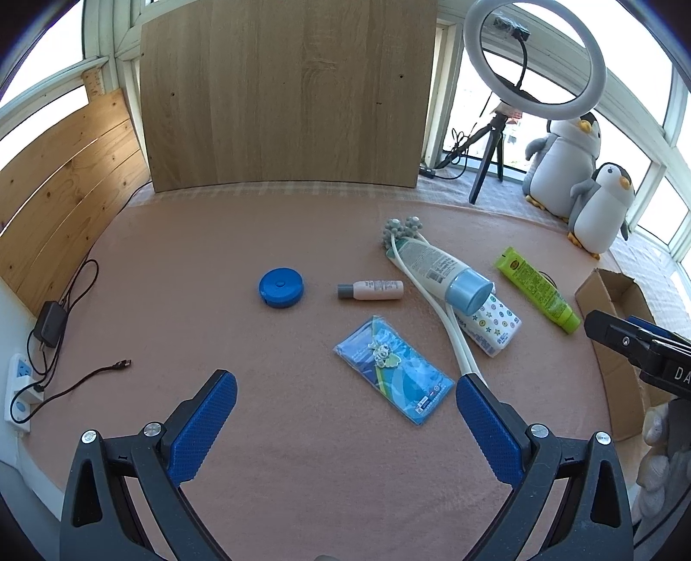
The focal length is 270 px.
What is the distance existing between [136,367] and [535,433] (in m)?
0.34

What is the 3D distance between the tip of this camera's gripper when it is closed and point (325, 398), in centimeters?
11.5

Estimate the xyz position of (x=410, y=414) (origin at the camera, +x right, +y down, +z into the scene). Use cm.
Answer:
(5.6, 10.7, 21.6)

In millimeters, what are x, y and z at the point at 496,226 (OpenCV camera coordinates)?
(261, -120, 404)

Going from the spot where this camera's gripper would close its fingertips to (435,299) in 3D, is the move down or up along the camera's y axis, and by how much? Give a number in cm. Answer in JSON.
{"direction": "up", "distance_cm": 3.0}

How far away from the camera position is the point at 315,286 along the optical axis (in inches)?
11.99

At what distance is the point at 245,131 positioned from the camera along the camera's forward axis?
0.38m

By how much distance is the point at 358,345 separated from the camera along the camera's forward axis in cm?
25.5

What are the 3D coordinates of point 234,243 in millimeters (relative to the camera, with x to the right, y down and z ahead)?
(-158, -73, 347)

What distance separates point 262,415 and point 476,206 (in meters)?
0.48

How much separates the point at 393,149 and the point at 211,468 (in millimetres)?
510

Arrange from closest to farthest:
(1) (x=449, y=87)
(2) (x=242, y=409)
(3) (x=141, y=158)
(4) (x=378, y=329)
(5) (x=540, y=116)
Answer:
1. (2) (x=242, y=409)
2. (4) (x=378, y=329)
3. (5) (x=540, y=116)
4. (1) (x=449, y=87)
5. (3) (x=141, y=158)

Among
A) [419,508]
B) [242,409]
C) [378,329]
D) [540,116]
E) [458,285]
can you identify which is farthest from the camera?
[540,116]

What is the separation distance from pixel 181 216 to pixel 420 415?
0.47 meters

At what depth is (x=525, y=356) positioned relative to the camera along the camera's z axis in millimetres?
256

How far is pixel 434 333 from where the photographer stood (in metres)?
0.27

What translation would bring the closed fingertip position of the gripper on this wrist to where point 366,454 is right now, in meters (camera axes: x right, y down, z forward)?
(0.017, 0.102, 0.067)

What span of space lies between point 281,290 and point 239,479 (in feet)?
0.65

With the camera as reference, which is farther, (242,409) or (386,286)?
(386,286)

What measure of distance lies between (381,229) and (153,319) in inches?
13.08

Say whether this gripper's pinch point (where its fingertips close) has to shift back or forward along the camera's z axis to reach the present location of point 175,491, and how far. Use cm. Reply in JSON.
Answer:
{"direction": "back", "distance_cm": 8.9}

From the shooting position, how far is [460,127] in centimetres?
44.9

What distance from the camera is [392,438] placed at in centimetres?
20.7

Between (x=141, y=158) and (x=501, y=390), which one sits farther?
(x=141, y=158)

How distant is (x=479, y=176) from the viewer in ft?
1.39

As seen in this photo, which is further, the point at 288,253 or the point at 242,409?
the point at 288,253

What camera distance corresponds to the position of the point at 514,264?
0.32 meters
